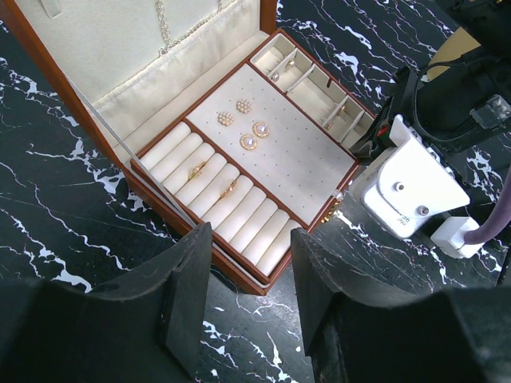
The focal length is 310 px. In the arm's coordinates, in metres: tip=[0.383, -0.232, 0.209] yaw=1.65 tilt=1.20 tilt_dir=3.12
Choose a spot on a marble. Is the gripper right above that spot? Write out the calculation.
Marble: pixel (77, 229)
Going straight down, the gripper lands at: (208, 269)
Offset right in the image ≈ -0.133 m
Offset up in the image ≈ 0.035 m
Image right, in the arm's axes = (cos(yaw), sin(yaw)) = (cos(1.65), sin(1.65)) = (-0.079, 0.997)
Image up, in the arm's axes = (-sin(yaw), cos(yaw)) = (-0.997, -0.079)
Move = offset right × image right + offset up × image up = -0.133 × (-0.079, 0.997) + 0.035 × (-0.997, -0.079) = (-0.024, -0.135) m
Goal = tip + move = (0.383, -0.232) + (-0.024, -0.135) = (0.359, -0.367) m
Length of the move = √((-0.024)² + (-0.135)²) = 0.137 m
Lined up (within 0.02 m)? 0.137 ≥ 0.02, so no
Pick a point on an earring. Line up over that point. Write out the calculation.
Earring: pixel (261, 131)
Going straight down, the gripper lands at: (208, 269)
Offset right in the image ≈ 0.034 m
Offset up in the image ≈ 0.123 m
Image right, in the arm's axes = (cos(yaw), sin(yaw)) = (cos(1.65), sin(1.65)) = (-0.079, 0.997)
Image up, in the arm's axes = (-sin(yaw), cos(yaw)) = (-0.997, -0.079)
Move = offset right × image right + offset up × image up = 0.034 × (-0.079, 0.997) + 0.123 × (-0.997, -0.079) = (-0.125, 0.024) m
Goal = tip + move = (0.383, -0.232) + (-0.125, 0.024) = (0.258, -0.208) m
Length of the move = √((-0.125)² + 0.024²) = 0.127 m
Lined up to begin with (within 0.02 m)? 0.127 ≥ 0.02, so no
